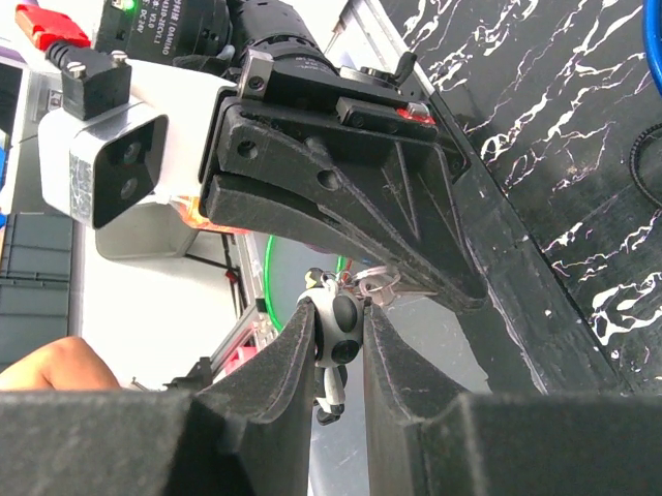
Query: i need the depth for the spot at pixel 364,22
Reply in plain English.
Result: 72.1 cm.
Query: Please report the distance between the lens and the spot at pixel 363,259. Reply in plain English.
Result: About 19.2 cm.
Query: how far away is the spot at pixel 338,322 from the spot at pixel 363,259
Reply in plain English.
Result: Just about 5.8 cm.
